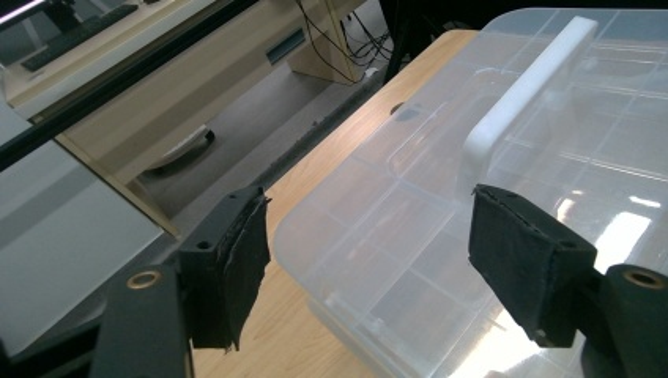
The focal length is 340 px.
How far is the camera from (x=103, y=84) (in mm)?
859

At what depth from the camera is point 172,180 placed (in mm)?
1789

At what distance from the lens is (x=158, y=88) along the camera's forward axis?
4.091 ft

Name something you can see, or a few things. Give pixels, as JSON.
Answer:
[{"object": "white handle", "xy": [525, 82]}]

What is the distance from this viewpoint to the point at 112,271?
1.358 metres

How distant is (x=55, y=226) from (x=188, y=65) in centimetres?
72.9

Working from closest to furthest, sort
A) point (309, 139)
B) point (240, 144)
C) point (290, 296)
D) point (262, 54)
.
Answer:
1. point (290, 296)
2. point (262, 54)
3. point (309, 139)
4. point (240, 144)

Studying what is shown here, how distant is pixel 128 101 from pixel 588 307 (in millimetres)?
1414

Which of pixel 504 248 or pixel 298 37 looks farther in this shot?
pixel 298 37

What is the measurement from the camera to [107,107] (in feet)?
3.832

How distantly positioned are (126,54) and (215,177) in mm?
696

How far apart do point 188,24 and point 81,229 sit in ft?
2.713

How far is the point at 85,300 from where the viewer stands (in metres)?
1.325

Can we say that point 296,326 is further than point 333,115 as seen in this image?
No

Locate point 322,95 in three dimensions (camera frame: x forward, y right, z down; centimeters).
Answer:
(184.0, -6.8, -50.2)

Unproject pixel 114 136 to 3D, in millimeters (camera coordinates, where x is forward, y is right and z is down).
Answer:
(1208, -785, -186)

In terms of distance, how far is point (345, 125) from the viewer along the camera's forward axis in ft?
1.924

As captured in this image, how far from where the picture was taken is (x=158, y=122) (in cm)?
129.0
